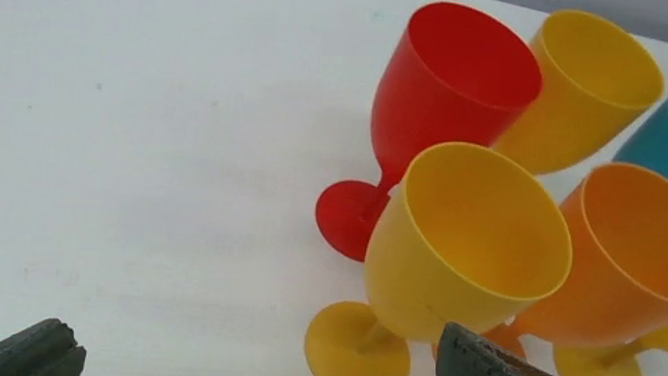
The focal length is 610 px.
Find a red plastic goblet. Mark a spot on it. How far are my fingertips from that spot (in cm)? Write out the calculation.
Where the fingertips would meet: at (254, 330), depth: about 14.9 cm
Red plastic goblet: at (464, 106), depth: about 31.1 cm
Forward = object depth - fingertip depth = 31.1 - 14.9 = 16.2 cm
Right of the fingertips: about 10.3 cm
Down from the fingertips: about -9.7 cm
Total distance = sqrt(forward^2 + right^2 + down^2) = sqrt(16.2^2 + 10.3^2 + (-9.7)^2) = 21.5 cm
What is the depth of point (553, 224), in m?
0.282
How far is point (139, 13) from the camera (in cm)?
52.4
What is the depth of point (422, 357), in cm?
42.1
